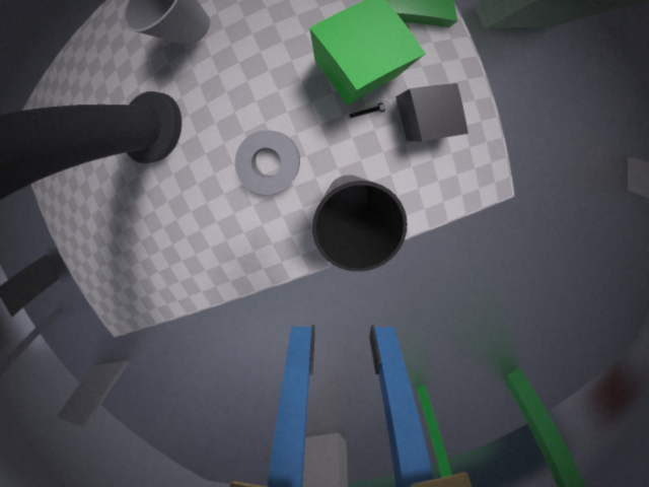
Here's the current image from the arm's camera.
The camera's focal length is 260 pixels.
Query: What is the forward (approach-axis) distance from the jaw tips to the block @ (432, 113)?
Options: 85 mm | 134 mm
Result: 134 mm
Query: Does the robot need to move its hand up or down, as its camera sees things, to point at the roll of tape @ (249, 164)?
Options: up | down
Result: up
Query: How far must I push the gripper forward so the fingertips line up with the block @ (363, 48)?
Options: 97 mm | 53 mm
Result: 97 mm
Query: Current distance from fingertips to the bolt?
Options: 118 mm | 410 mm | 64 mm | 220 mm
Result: 220 mm
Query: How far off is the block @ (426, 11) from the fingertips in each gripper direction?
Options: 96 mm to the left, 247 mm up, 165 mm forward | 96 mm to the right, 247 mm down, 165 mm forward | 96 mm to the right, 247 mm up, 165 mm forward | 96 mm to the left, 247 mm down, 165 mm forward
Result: 96 mm to the right, 247 mm up, 165 mm forward
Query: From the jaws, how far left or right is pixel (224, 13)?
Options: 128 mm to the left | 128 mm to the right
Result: 128 mm to the left
